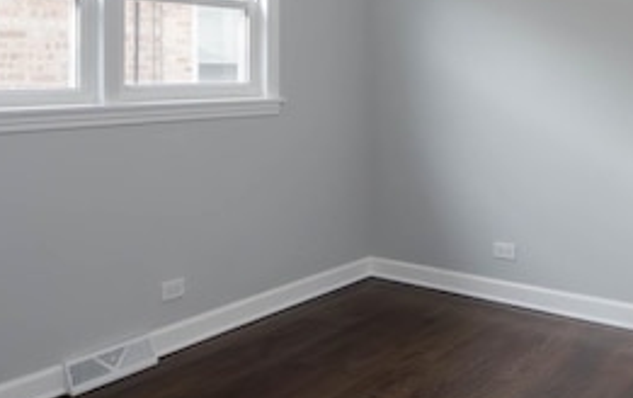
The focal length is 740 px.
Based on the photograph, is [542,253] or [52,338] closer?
[52,338]

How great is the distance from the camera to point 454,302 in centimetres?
430

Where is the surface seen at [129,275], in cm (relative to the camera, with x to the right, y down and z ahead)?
(-82, 32, 350)

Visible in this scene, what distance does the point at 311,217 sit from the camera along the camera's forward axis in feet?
14.5

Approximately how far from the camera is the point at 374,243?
4.86m

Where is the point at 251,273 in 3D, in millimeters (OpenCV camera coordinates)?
(-332, 377, 4075)

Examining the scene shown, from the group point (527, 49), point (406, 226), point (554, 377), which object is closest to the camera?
point (554, 377)

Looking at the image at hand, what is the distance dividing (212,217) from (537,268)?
1.80 m

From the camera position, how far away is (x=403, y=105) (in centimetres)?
456

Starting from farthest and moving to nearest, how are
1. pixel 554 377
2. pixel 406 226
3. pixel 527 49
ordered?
pixel 406 226, pixel 527 49, pixel 554 377

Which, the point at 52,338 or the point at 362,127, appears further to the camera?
the point at 362,127

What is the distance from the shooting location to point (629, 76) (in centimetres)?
358

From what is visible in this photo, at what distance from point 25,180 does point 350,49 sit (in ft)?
7.15

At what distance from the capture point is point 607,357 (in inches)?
134

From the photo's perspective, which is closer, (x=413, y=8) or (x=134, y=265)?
(x=134, y=265)

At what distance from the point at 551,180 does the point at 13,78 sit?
269 centimetres

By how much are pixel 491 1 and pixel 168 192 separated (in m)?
2.07

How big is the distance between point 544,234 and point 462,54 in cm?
114

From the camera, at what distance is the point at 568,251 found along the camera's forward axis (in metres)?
3.95

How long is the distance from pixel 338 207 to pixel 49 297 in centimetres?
187

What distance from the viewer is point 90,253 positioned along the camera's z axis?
3337 millimetres

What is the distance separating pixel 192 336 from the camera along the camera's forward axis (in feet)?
12.4

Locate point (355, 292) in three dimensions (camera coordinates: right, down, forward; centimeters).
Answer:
(25, 54, 454)
